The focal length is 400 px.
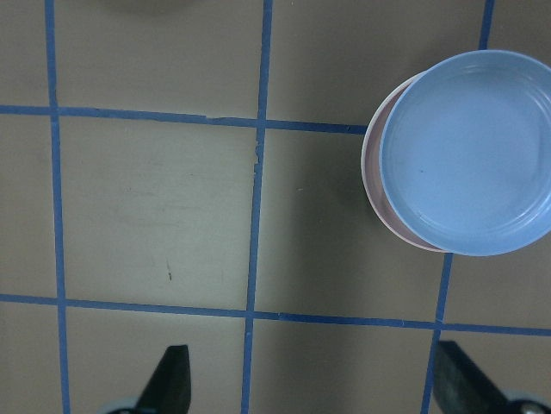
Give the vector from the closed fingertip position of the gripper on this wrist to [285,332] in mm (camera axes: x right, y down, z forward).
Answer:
(-4, 106, 360)

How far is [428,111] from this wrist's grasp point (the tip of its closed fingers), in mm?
322

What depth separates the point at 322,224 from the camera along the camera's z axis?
491 mm

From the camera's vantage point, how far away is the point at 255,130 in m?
0.467

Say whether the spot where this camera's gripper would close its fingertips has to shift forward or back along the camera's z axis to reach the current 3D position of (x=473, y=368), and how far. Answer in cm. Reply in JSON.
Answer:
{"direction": "back", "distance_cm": 3.6}

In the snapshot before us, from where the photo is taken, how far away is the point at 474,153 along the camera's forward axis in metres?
0.413

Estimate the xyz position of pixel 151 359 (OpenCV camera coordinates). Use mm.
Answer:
(-171, 204, 531)

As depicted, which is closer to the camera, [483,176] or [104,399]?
[483,176]

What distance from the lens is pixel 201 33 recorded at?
44.6 centimetres

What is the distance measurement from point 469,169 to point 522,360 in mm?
290

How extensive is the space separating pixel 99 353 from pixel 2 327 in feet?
0.433

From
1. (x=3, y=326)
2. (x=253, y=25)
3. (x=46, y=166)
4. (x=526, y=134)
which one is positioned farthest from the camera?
(x=3, y=326)

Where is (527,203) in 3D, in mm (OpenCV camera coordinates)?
(260, -3, 416)

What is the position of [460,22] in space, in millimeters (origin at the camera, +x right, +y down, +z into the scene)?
(201, -204, 442)

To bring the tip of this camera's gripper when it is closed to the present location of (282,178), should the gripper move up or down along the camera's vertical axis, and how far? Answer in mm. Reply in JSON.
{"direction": "up", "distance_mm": 91}

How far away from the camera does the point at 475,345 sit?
20.48 inches

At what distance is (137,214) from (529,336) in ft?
1.727

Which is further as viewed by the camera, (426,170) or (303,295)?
(303,295)

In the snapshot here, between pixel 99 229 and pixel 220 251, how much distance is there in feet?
0.503

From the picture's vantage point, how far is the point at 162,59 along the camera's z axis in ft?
1.485

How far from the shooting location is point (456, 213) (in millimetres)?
424

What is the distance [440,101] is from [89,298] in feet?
1.573

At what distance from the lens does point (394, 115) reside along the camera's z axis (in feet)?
1.303

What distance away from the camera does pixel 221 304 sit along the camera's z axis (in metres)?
0.514

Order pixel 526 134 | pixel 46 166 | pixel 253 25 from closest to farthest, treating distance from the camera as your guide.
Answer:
pixel 526 134
pixel 253 25
pixel 46 166

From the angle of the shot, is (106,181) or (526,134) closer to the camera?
(526,134)

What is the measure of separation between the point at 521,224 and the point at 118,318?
491 millimetres
